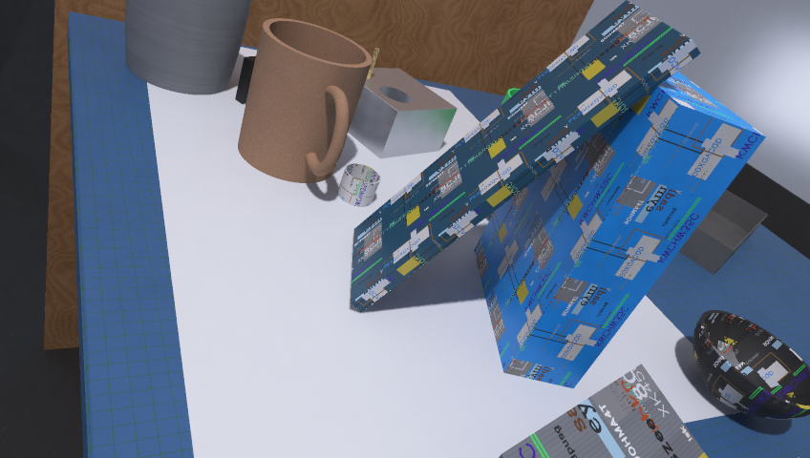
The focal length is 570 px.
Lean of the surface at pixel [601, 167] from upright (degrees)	0
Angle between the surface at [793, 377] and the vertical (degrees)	22
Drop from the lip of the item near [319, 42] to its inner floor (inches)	4
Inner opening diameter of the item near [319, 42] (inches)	3
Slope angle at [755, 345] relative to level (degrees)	65
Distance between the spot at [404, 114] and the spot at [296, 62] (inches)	6
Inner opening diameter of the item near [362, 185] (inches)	1
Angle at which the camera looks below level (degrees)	31
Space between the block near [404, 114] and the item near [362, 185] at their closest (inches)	3
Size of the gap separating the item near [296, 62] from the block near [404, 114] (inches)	2
